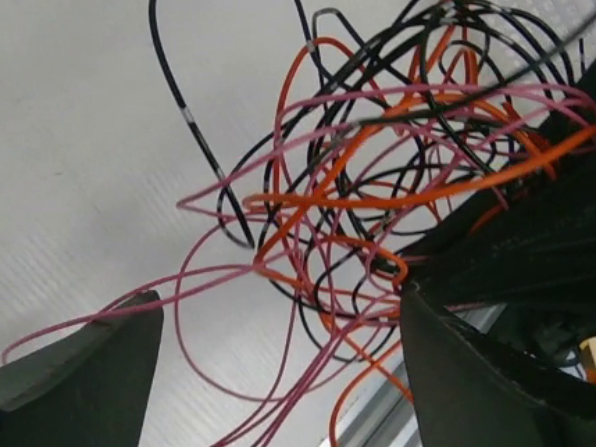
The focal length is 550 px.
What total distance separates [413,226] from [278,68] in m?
0.147

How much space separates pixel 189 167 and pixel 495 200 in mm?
217

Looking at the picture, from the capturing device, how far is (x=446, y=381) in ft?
0.331

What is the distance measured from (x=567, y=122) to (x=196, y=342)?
0.768 ft

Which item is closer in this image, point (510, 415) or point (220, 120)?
point (510, 415)

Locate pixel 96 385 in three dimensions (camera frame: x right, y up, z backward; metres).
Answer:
(-0.036, -0.029, -0.092)

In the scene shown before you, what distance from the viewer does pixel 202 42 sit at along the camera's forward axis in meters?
0.339

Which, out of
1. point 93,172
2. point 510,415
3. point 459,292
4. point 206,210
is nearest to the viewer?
point 510,415

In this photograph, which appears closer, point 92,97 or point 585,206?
point 585,206

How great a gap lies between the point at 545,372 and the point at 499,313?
14.35 inches

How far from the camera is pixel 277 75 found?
362 millimetres

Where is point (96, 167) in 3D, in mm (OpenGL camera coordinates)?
(-115, 32, -300)

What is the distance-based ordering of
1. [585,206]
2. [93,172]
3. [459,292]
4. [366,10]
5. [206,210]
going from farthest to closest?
[366,10]
[206,210]
[93,172]
[459,292]
[585,206]

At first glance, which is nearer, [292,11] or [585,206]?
[585,206]

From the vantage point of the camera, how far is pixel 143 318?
12.4 cm

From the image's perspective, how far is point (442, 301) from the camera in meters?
0.158

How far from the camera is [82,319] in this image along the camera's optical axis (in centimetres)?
24.8

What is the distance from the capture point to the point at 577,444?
5.6 cm

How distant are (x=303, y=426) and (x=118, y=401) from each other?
0.253 m

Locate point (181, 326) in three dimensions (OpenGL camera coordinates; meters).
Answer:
(-0.070, -0.060, -0.309)

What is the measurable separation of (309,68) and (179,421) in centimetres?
24.7

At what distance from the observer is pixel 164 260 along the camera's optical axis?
0.310m

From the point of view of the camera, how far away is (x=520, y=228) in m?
0.141
